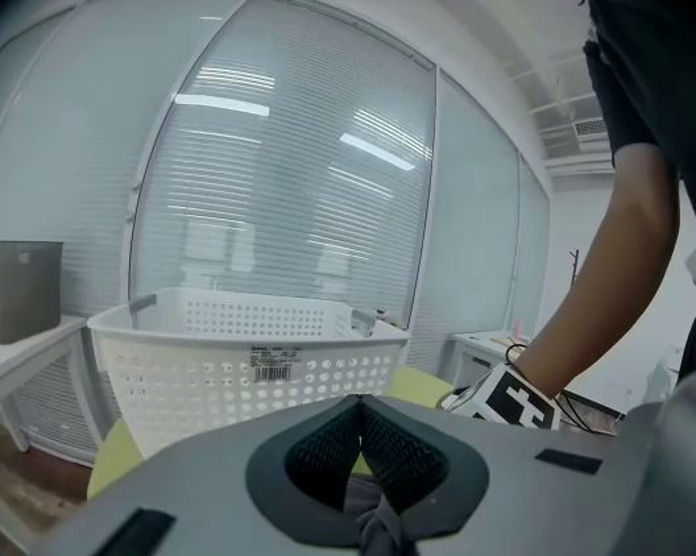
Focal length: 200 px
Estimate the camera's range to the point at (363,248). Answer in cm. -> 75.6
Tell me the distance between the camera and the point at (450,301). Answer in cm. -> 96.7
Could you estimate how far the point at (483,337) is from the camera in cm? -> 96.1
